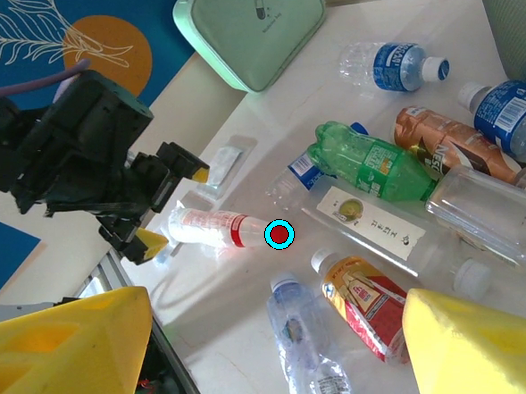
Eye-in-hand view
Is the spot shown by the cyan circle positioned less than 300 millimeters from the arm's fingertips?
No

